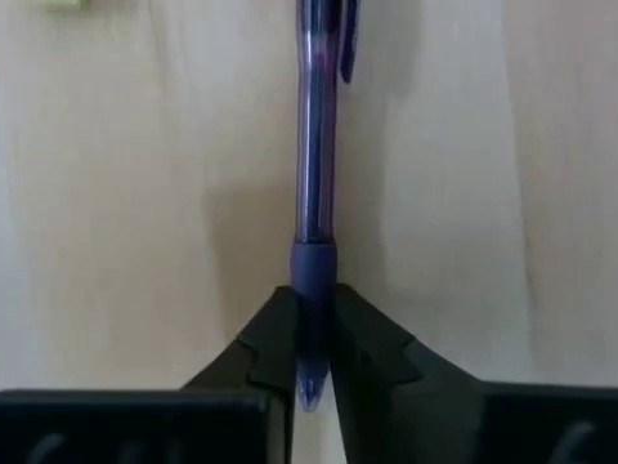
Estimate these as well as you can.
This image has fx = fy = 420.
**What is the direct line distance between point (129, 302) and the pen at (316, 193)? I need it in mm.**
About 56 mm.

**I want to know how far the pen at (316, 193) is from the camera. I need it in mm.**
About 96 mm.

**Roughly how far is point (403, 228) from point (50, 63) in the actual scene? I need it in mm.**
About 96 mm.

**What's the spatial distance between point (21, 132) and point (587, 289)? I need it in mm.**
About 151 mm.

**Need depth of point (403, 228) from the camera. I need it in mm.**
About 108 mm.

**Tell me the distance from the viewpoint to point (357, 23). I need it in mm.**
About 99 mm.

